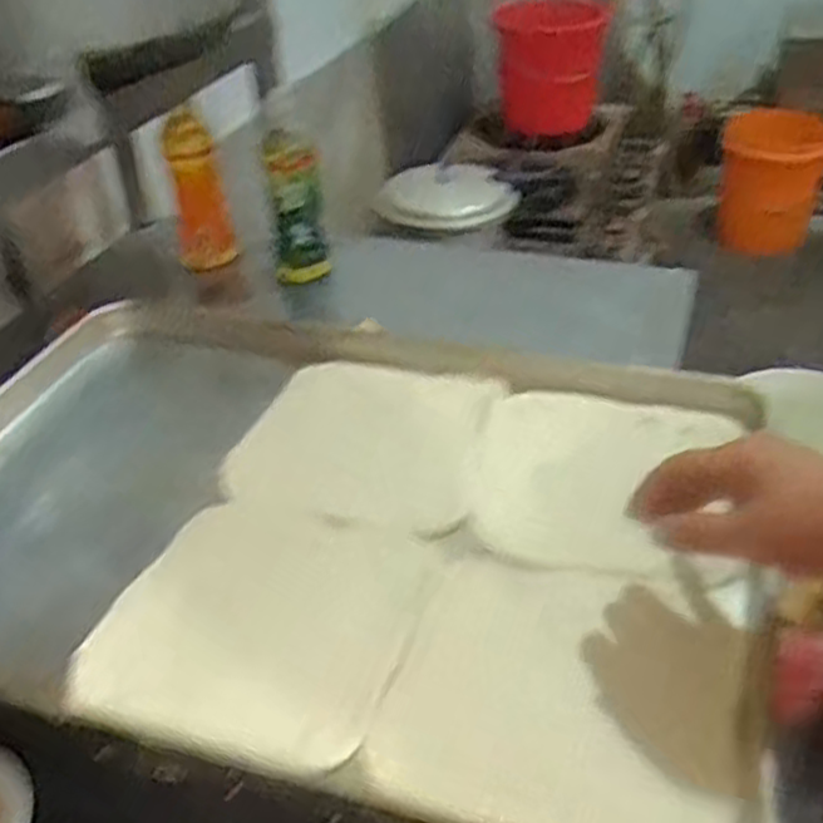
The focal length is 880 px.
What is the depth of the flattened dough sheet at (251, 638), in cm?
53.9
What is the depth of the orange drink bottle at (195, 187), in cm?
110.4
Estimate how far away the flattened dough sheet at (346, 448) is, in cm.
67.9
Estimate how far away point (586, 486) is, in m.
0.63
